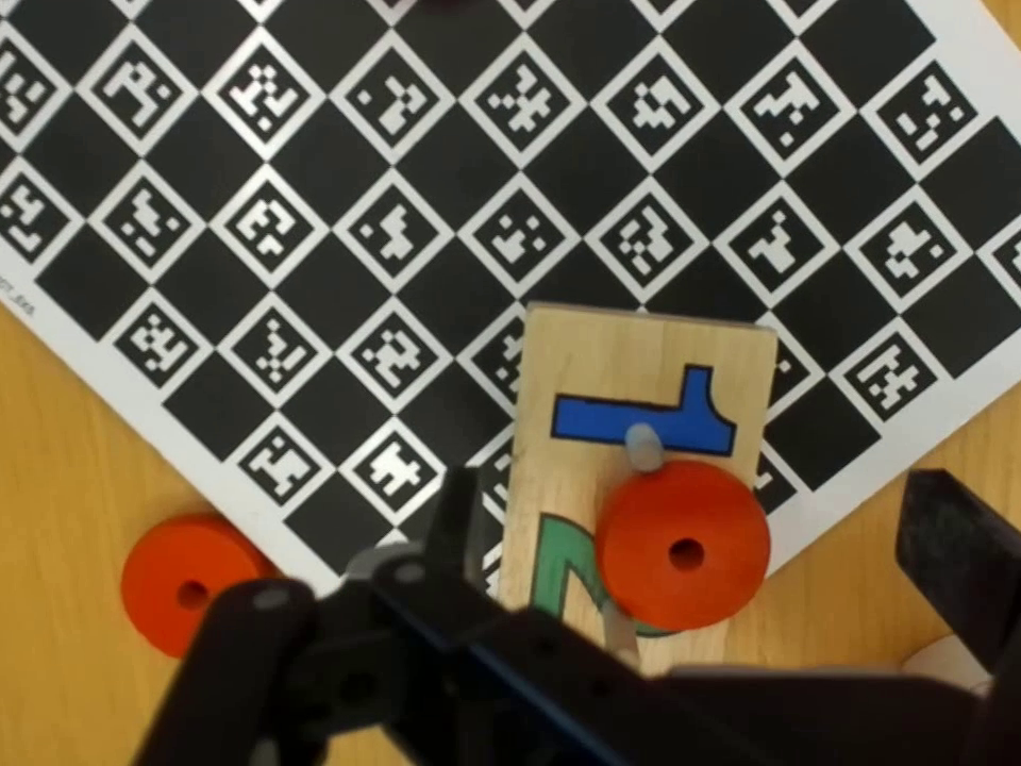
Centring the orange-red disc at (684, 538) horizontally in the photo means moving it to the left.
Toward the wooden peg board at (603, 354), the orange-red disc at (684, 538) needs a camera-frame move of 1.7 centimeters left, 3.8 centimeters up and 0.1 centimeters forward.
